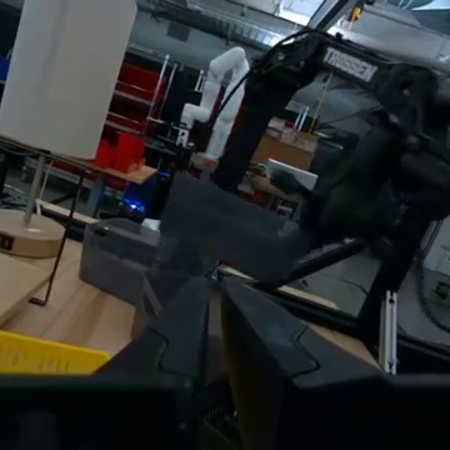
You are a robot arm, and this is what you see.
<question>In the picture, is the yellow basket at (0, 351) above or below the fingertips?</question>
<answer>In the picture, the yellow basket at (0, 351) is below the fingertips.</answer>
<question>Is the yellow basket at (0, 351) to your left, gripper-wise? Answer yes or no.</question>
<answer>Yes.</answer>
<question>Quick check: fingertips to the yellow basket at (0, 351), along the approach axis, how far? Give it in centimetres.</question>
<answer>17.2cm ahead.</answer>
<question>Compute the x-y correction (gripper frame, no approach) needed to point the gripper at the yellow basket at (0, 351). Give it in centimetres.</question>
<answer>Move the gripper 15.7cm to the left and 14.6cm down.</answer>
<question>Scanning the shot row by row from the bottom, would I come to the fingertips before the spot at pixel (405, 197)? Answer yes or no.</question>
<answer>Yes.</answer>
